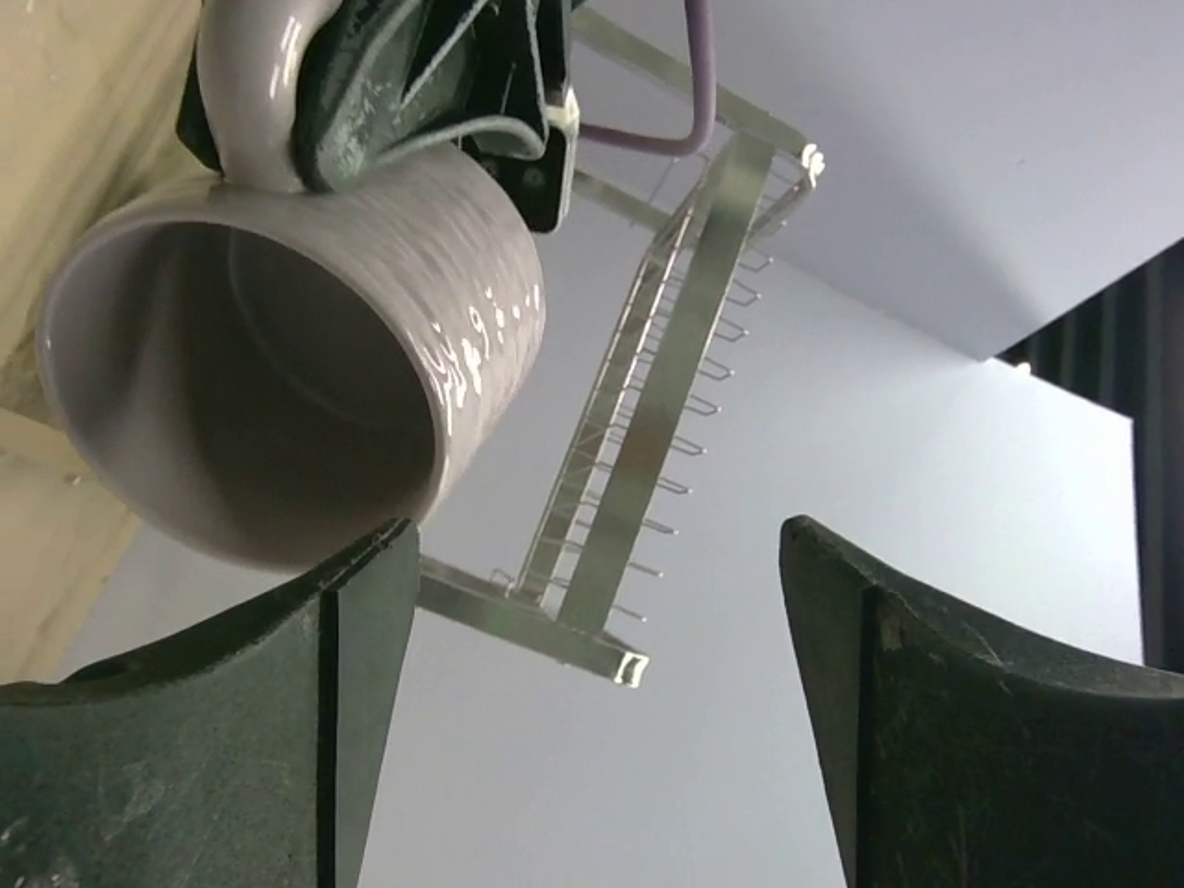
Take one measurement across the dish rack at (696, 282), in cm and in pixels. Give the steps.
Actual size ≈ 39.6 cm
Edge pixels: (522, 647), (735, 95)
Size in the image = √((735 - 522)² + (647 - 95)²) = 592 px
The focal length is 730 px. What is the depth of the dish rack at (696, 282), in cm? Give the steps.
Depth = focal length · actual size / size in the image = 730 · 39.6 / 592 = 48.8 cm
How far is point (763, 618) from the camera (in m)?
0.845
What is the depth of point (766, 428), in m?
0.925
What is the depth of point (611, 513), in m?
0.451
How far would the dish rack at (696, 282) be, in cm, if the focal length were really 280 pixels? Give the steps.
Depth = focal length · actual size / size in the image = 280 · 39.6 / 592 = 18.7 cm
